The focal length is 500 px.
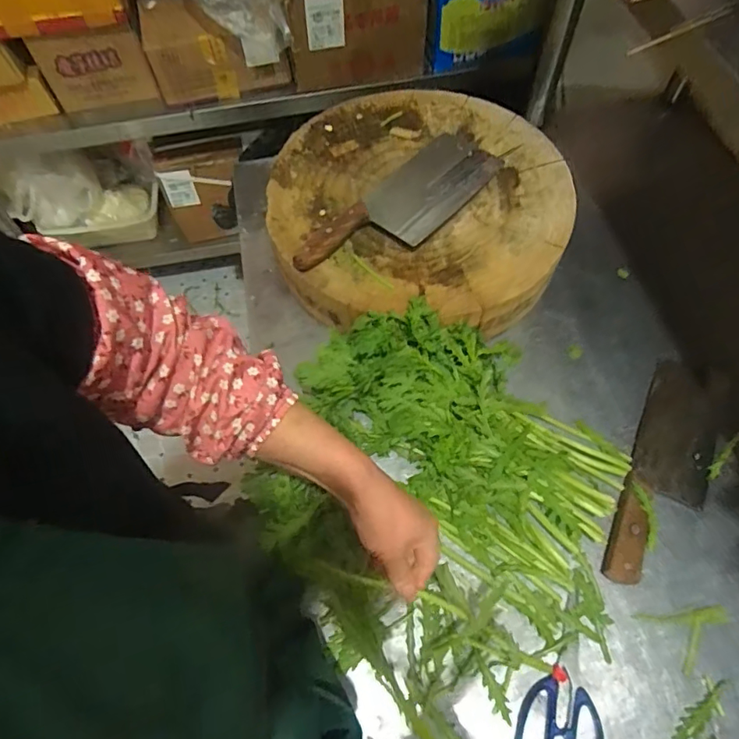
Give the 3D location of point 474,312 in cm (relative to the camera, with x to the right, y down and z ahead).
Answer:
(12.4, -6.8, 59.7)

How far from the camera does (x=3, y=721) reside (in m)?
0.17

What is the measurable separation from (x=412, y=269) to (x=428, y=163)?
0.587 feet

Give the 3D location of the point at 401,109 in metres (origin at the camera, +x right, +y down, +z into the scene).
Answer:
(0.047, -0.386, 0.749)

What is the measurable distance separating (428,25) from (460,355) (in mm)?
858

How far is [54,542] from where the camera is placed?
20.2 centimetres

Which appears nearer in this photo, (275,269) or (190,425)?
(190,425)

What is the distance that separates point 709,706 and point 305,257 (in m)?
0.62

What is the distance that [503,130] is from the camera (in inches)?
28.42

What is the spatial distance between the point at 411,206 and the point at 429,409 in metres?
0.27

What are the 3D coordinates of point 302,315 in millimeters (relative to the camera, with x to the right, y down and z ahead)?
(-92, -74, 692)

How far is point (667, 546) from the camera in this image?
54.2 cm

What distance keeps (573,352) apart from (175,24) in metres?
1.03

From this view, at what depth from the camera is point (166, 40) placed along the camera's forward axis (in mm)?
1052

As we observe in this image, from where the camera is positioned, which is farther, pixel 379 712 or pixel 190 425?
pixel 379 712

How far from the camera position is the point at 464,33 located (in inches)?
43.80

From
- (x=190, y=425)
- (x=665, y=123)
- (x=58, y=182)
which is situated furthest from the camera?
(x=58, y=182)

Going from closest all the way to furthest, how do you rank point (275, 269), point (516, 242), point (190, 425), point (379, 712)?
point (190, 425) < point (379, 712) < point (516, 242) < point (275, 269)

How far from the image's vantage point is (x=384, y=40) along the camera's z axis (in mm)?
1101

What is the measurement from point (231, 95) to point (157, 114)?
0.568 feet

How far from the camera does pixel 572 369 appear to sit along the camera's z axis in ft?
2.12

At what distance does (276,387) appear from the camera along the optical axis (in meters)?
0.40

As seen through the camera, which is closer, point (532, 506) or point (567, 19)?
point (532, 506)
